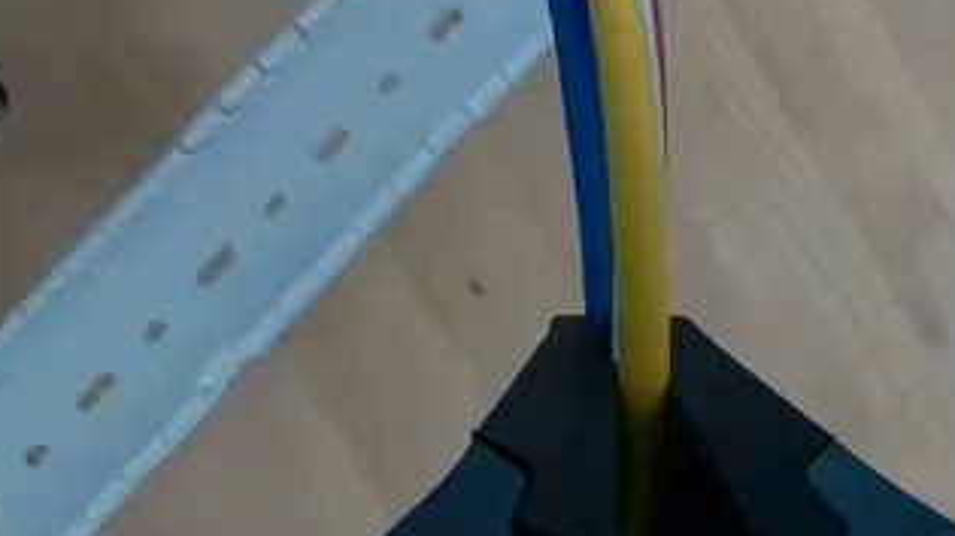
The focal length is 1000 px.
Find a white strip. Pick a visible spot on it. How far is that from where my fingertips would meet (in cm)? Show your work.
Where the fingertips would meet: pixel (611, 362), depth ≈ 10.9 cm
White strip: pixel (292, 165), depth ≈ 29.6 cm
Ahead = object depth - fingertip depth = 29.6 - 10.9 = 18.7 cm
Right of the fingertips ≈ -7.6 cm
Down from the fingertips ≈ -2.7 cm
Distance = √(ahead² + right² + down²) = √(18.7² + (-7.6)² + (-2.7)²) = 20.4 cm
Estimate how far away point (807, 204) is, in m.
0.311
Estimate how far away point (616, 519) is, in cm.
6.7
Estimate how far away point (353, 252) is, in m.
0.297
